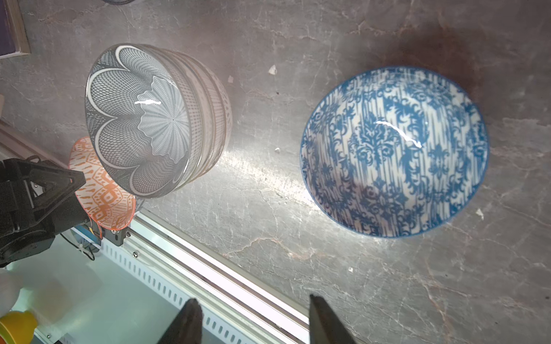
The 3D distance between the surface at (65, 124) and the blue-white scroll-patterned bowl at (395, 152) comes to 46.3 centimetres.
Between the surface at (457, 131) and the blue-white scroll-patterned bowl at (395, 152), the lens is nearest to the surface at (457, 131).
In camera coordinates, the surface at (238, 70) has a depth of 25.7 centimetres.
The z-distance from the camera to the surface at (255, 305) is 33.8 centimetres.
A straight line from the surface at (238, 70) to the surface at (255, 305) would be 28.5 centimetres long.
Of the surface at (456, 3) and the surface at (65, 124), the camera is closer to the surface at (456, 3).
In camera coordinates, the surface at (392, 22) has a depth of 20.9 centimetres.
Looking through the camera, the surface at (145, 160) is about 22.8 centimetres away.
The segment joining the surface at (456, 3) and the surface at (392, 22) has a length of 4.2 centimetres.
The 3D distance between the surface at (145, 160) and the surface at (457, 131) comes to 25.6 centimetres.
